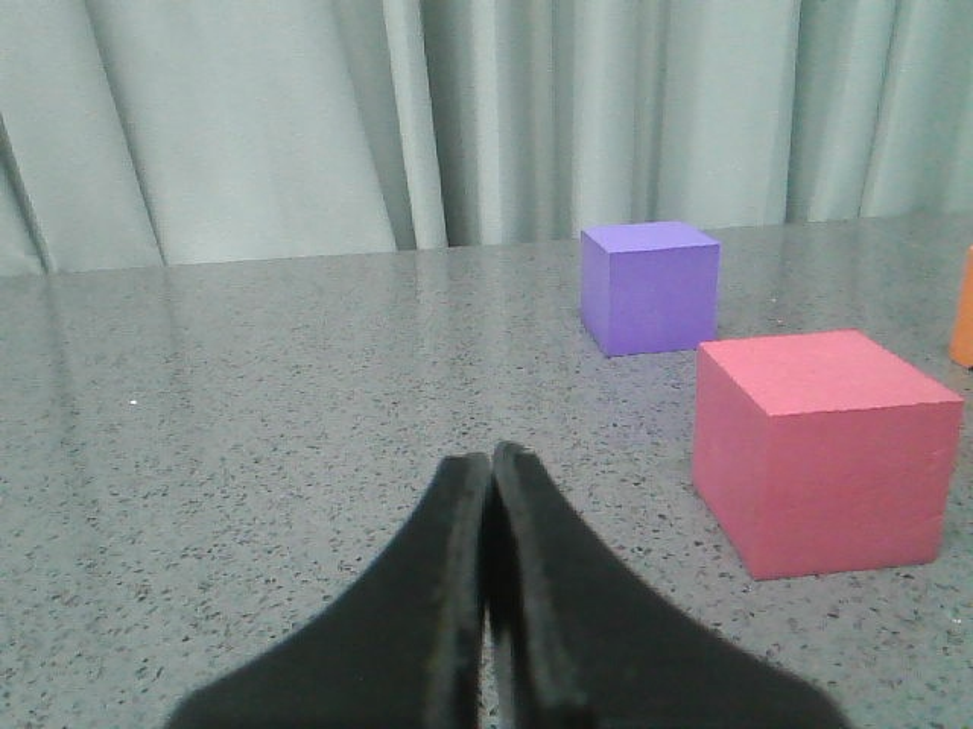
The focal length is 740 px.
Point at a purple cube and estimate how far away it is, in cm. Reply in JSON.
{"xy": [646, 272], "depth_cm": 39.5}
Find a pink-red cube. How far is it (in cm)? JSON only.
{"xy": [826, 448], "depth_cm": 22.3}
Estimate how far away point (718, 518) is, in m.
0.27
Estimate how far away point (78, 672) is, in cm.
21.6
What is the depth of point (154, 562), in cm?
26.2
